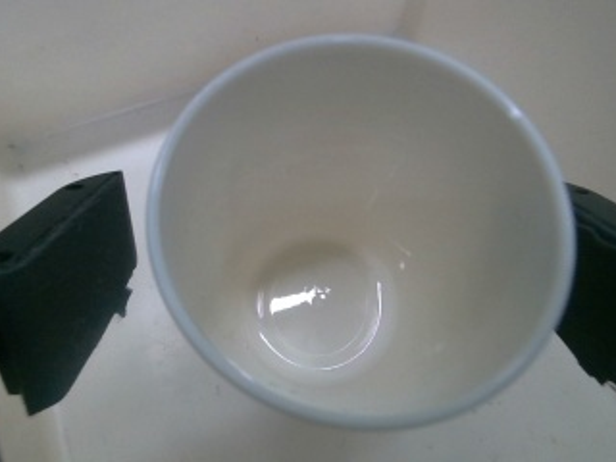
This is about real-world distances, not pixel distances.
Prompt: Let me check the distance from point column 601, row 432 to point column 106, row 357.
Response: 18.3 centimetres

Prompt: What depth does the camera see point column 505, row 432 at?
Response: 15.2 centimetres

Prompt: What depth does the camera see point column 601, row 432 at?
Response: 15.2 centimetres

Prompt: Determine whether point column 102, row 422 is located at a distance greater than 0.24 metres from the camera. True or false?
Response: false

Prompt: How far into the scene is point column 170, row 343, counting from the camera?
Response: 15.7 centimetres

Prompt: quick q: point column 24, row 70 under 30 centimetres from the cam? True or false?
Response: true

